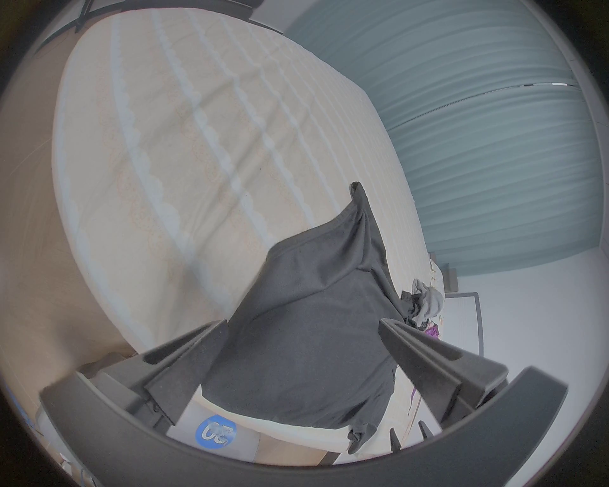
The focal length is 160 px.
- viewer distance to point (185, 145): 12.2 cm.
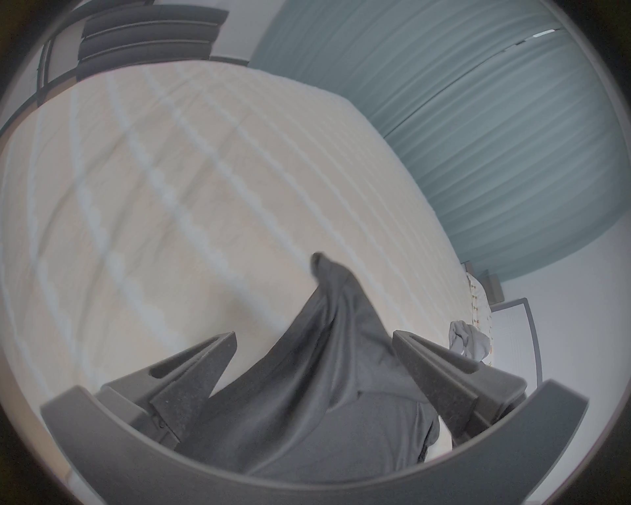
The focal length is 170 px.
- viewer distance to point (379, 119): 102.5 cm.
